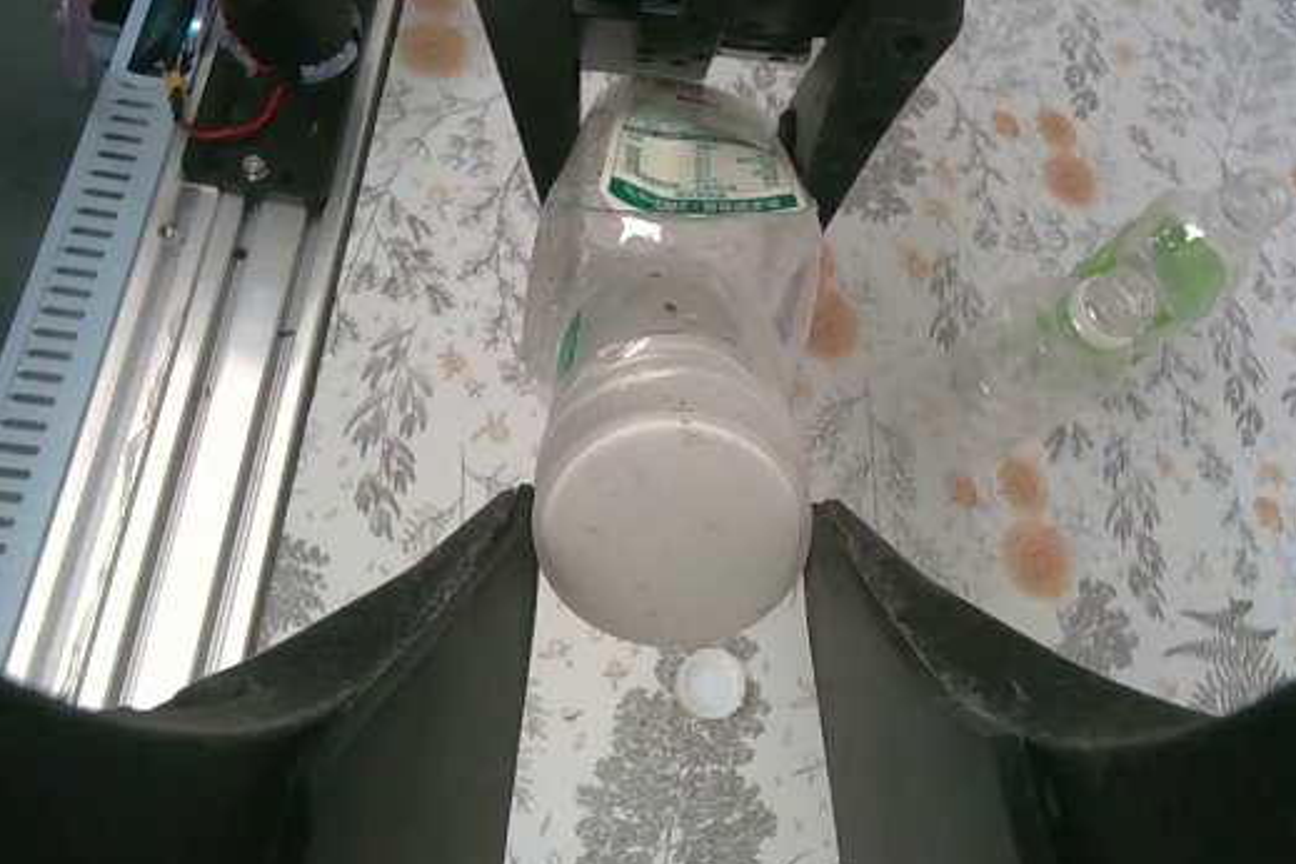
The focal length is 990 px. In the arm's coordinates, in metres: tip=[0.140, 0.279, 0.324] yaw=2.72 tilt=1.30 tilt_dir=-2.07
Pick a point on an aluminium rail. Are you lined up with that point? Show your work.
Aluminium rail: at (131, 373)
Spot straight below the gripper: (670, 519)
Offset right in the image ≈ -0.175 m
Offset up in the image ≈ 0.147 m
Image right, in the arm's axes = (cos(yaw), sin(yaw)) = (cos(2.72), sin(2.72)) = (-0.912, 0.409)
Image up, in the arm's axes = (-sin(yaw), cos(yaw)) = (-0.409, -0.912)
Move = offset right × image right + offset up × image up = -0.175 × (-0.912, 0.409) + 0.147 × (-0.409, -0.912) = (0.099, -0.206) m
Goal = tip + move = (0.140, 0.279) + (0.099, -0.206) = (0.239, 0.073) m
Distance to move = √(0.099² + (-0.206)²) = 0.229 m
Lined up (within 0.02 m)? 0.229 ≥ 0.02, so no
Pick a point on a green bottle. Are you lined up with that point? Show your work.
Green bottle: at (1157, 253)
Spot straight below the gripper: (670, 519)
Offset right in the image ≈ 0.295 m
Offset up in the image ≈ 0.217 m
Image right, in the arm's axes = (cos(yaw), sin(yaw)) = (cos(2.72), sin(2.72)) = (-0.912, 0.409)
Image up, in the arm's axes = (-sin(yaw), cos(yaw)) = (-0.409, -0.912)
Move = offset right × image right + offset up × image up = 0.295 × (-0.912, 0.409) + 0.217 × (-0.409, -0.912) = (-0.358, -0.077) m
Goal = tip + move = (0.140, 0.279) + (-0.358, -0.077) = (-0.218, 0.202) m
Distance to move = √((-0.358)² + (-0.077)²) = 0.366 m
Lined up (within 0.02 m)? 0.366 ≥ 0.02, so no
